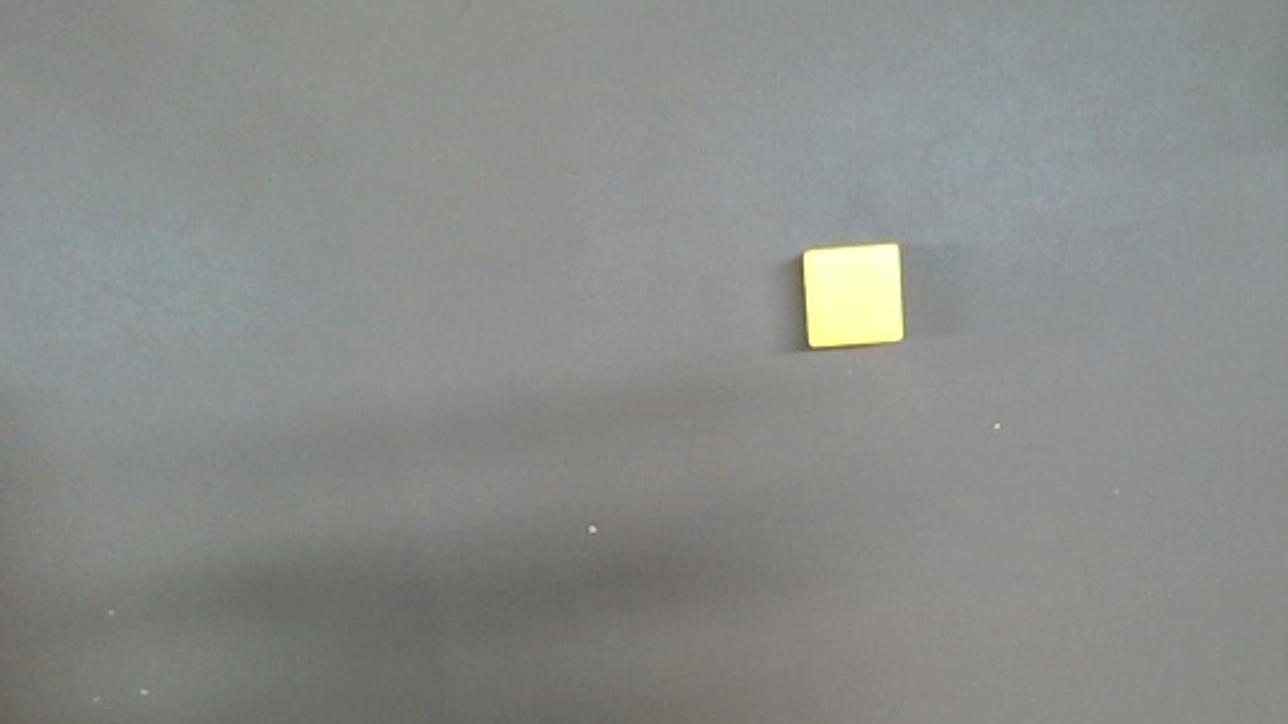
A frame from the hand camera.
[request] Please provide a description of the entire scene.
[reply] A single yellow block with a square top face rests on a plain grey surface, to the right of the centre of the view. Soft, dark shadows stretch across the lower left part of the surface. A few tiny pale specks are scattered about.
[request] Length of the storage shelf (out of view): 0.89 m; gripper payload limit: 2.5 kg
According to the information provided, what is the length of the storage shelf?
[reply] 0.89 m
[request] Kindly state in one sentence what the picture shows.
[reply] The picture shows a yellow, square-faced block lying on a grey surface dotted with a few small pale specks.
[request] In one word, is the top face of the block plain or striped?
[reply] Plain
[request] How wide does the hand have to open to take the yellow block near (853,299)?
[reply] approx. 5.0 centimetres
